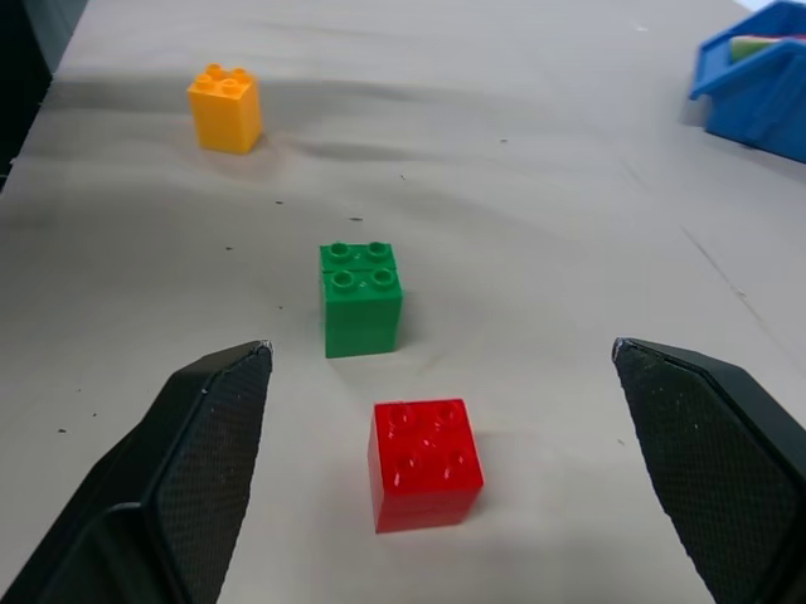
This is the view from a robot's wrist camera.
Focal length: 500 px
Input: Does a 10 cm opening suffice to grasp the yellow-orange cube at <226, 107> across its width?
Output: yes
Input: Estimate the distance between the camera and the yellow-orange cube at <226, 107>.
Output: Approximately 26.8 cm.
